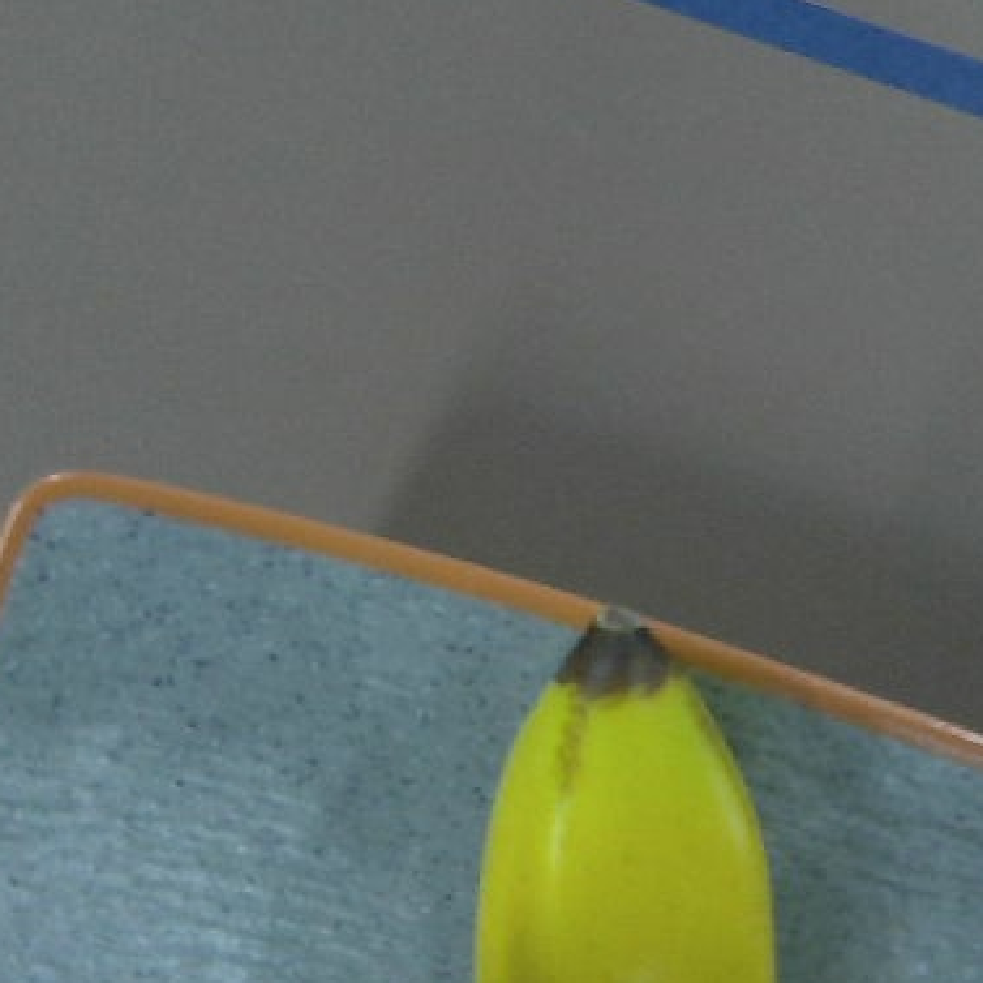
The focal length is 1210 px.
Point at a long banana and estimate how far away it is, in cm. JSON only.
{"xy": [624, 916], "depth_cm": 14.0}
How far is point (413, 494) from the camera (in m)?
0.22
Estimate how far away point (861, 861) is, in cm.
16.8
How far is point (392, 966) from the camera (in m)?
0.17
